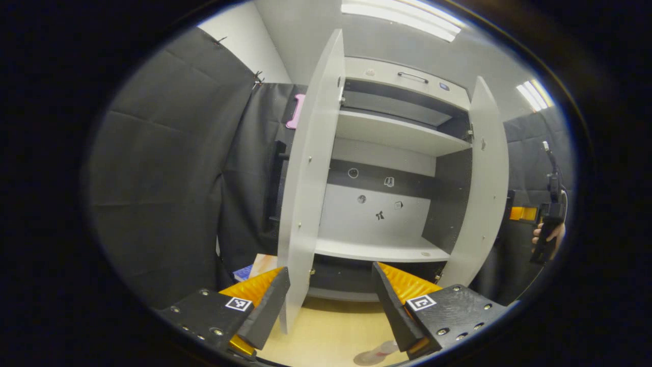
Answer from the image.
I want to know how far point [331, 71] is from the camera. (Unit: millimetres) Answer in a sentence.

Point [331, 71] appears at a camera distance of 222 mm.

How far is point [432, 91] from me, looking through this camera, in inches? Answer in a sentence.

From the lens, point [432, 91] is about 15 in away.

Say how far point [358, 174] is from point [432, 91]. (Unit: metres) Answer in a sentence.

Point [358, 174] and point [432, 91] are 0.51 m apart.

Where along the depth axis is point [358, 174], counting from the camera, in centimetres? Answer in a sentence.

Along the camera's viewing axis, point [358, 174] is 71 cm out.

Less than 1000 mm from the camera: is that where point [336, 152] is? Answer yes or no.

Yes.

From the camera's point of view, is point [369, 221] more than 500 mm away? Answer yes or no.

Yes.

